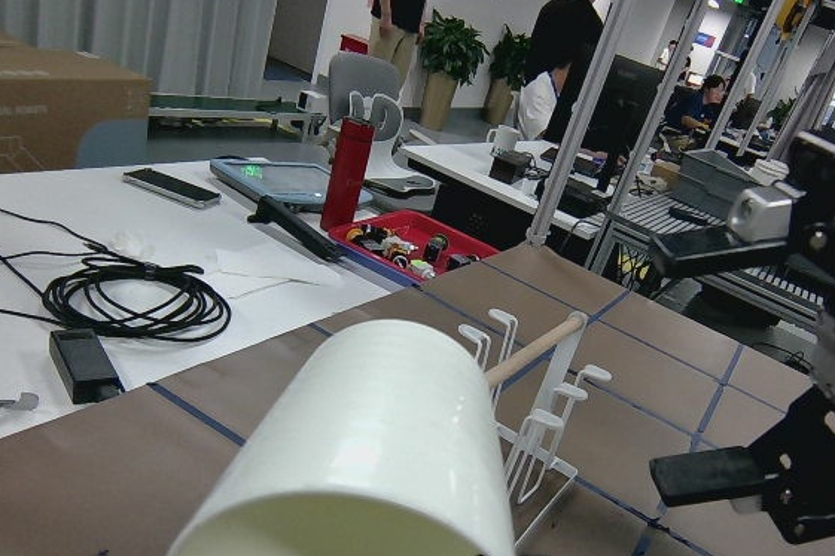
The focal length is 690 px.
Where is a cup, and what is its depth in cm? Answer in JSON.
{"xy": [328, 549], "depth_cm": 15.9}
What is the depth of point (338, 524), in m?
0.16
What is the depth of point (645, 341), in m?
1.17
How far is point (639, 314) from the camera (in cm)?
127.4
